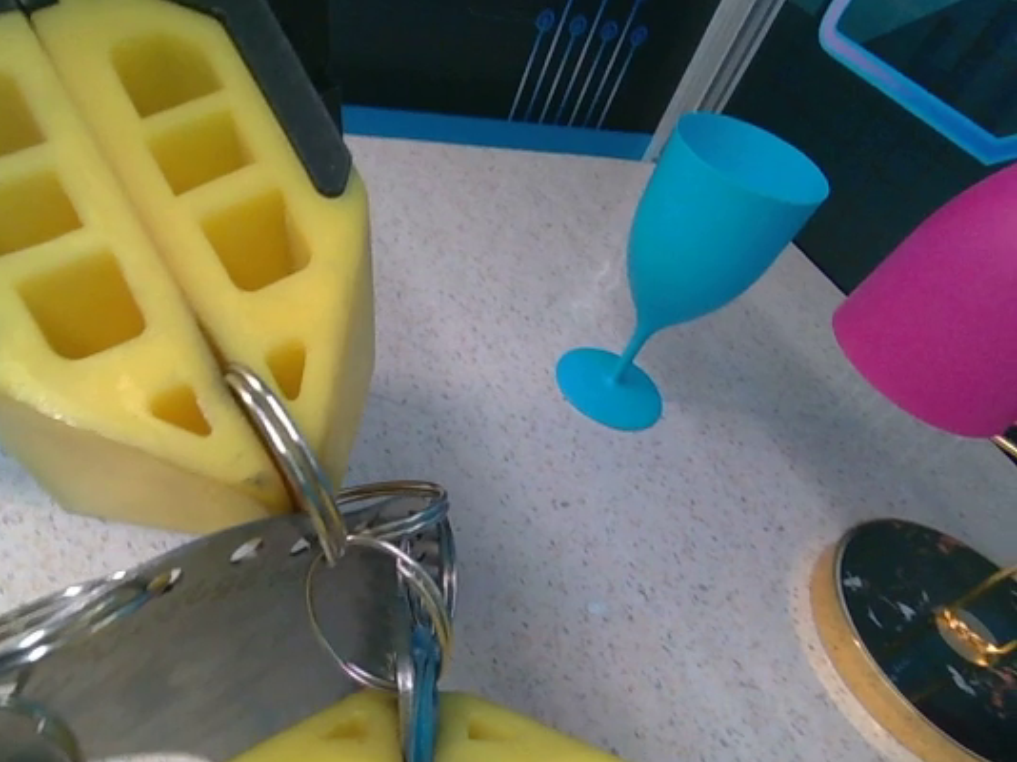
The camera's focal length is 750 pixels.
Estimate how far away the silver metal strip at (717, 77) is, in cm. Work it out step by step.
True size ≈ 5.1 cm
Edge pixels: (692, 63), (734, 86)
Apparent size = √((734 - 692)² + (86 - 63)²) = 48 px
Distance from the camera = focal length × true size / apparent size = 750 × 5.1 / 48 = 79.7 cm
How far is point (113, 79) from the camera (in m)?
0.08
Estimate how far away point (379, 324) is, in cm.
47.2
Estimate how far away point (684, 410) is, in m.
0.50
